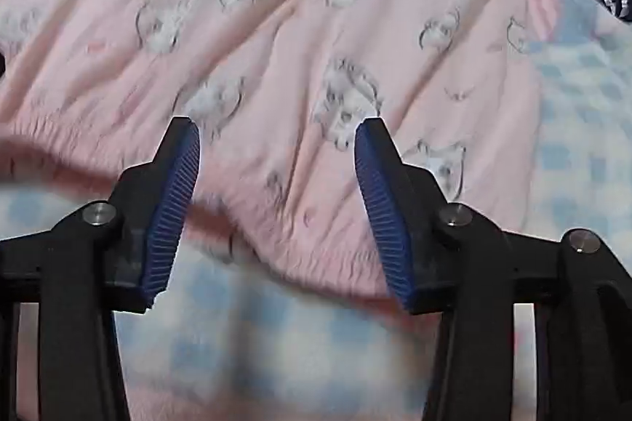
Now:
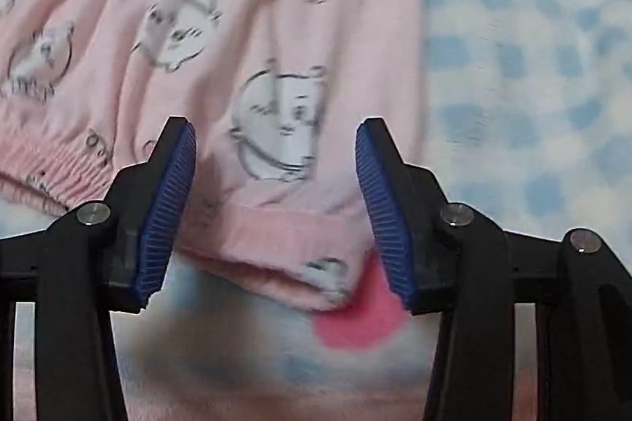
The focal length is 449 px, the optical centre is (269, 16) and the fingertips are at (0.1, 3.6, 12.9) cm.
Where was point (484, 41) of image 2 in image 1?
[582, 152]
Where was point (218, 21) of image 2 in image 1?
[381, 106]
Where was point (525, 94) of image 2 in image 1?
[605, 196]
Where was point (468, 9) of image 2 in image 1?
[572, 124]
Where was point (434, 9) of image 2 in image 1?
[546, 121]
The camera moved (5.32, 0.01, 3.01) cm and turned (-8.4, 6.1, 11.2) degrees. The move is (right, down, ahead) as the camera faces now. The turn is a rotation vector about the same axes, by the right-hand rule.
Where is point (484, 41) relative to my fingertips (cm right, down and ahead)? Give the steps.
In image 1: (582, 152)
Lens distortion: too large to triangulate
Depth by eye ≈ 15.8 cm
Right of the camera ≈ 8.2 cm
Down from the camera ≈ 1.0 cm
From the fingertips = (right, down, depth) - fingertips = (8.2, 1.0, 15.8) - (0.1, 3.6, 12.9) = (8.1, -2.6, 2.9) cm
Between the fingers? no
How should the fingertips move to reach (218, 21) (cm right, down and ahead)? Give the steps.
In image 1: (381, 106)
Lens distortion: small
Without the rotation = (381, 106) rotated by (8.4, -6.1, -11.2) degrees = (339, 20)
Disparity in x = 339 - 218 = 121 px
Pixels from centre = 339 - 269 = 70 px
Depth = (focal length * move right - pixels from centre * move ahead) / disparity = (449 * 5.32 - 70 * 3.01) / 121 = (2388.68 - 210.7) / 121 = 2177.98 / 121 = 18.0 cm
Right of the camera = (x - centre x) * depth / focal length = (218 - 269) * 18.0 / 449 = -2.0 cm
Down from the camera = (y - centre y) * depth / focal length = (21 - 16) * 18.0 / 449 = 0.2 cm
From the fingertips = (right, down, depth) - fingertips = (-2.0, 0.2, 18.0) - (0.1, 3.6, 12.9) = (-2.1, -3.4, 5.1) cm
Between the fingers? no
